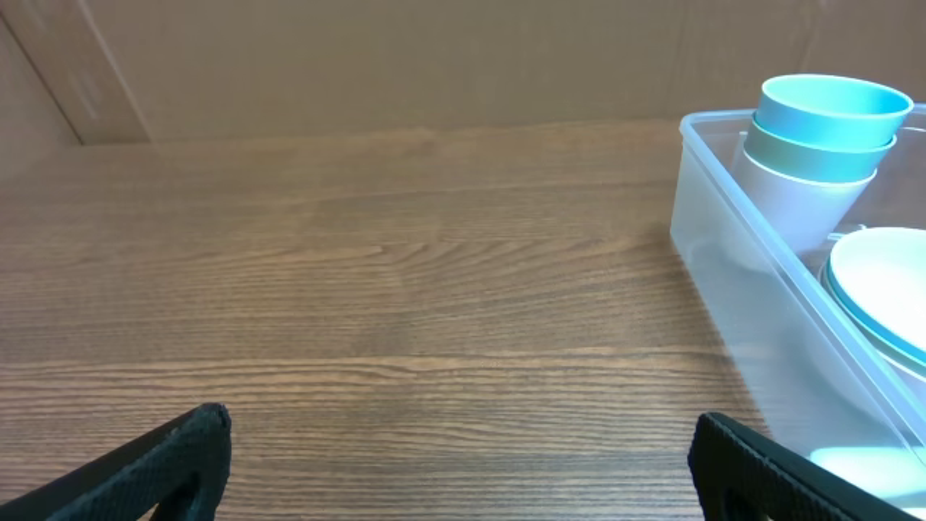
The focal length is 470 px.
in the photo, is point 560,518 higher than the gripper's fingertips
no
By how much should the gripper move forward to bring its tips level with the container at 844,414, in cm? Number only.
7.6
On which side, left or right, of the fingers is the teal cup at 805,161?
right
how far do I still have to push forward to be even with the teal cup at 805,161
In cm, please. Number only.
20.4
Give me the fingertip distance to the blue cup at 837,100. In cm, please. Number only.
34.2
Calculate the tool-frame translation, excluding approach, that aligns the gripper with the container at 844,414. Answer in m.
0.160 right and 0.071 down
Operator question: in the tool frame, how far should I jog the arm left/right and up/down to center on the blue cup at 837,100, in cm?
23.9 right and 3.4 up
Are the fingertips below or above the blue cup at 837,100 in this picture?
below
